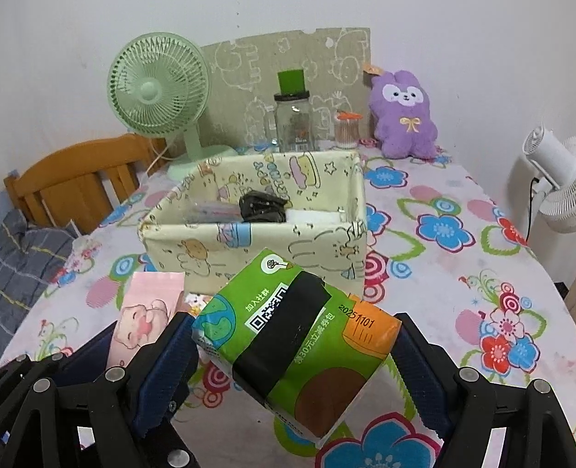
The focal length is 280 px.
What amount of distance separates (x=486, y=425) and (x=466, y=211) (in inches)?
14.85

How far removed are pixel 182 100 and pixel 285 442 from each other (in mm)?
510

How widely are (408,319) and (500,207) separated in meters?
0.865

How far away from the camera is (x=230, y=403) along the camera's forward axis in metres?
0.184

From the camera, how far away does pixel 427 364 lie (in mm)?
75

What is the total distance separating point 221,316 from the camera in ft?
0.350

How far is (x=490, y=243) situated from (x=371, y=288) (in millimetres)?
177

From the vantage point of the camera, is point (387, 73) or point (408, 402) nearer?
point (408, 402)

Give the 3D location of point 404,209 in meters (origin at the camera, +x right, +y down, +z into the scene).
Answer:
(0.161, -0.034, 0.369)

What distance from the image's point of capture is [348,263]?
20.5 centimetres

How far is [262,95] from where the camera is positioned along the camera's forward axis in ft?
2.033

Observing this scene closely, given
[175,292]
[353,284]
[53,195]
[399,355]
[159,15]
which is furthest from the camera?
[53,195]

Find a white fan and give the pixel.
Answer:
[569,183]

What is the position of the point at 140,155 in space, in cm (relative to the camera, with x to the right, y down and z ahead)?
(-41.0, -22.0, 68.8)

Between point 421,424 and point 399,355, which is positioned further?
point 421,424

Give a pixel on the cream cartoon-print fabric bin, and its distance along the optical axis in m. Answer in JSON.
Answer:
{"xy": [184, 243], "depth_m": 0.218}

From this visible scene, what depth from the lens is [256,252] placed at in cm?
21.2

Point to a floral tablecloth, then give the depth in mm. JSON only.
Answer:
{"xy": [455, 247], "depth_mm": 291}

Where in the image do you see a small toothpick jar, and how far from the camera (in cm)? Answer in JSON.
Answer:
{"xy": [347, 128], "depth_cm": 56.6}

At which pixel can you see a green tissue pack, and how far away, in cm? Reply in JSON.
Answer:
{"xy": [294, 339], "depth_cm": 9.7}

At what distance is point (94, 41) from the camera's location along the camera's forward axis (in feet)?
1.697

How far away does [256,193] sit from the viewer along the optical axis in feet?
1.046

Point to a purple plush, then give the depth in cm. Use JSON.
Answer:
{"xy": [404, 119], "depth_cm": 49.2}
